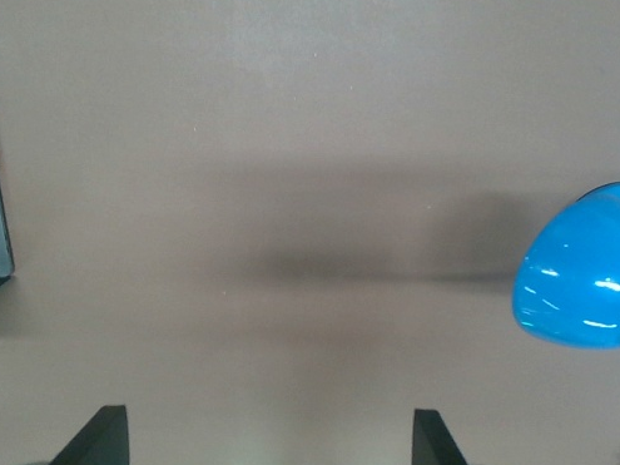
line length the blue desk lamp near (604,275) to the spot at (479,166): 23.9 cm.
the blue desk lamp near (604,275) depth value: 30.2 cm.
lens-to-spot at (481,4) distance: 47.4 cm.
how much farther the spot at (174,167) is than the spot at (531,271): 20.1 cm.
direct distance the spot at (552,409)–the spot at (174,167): 54.9 cm.
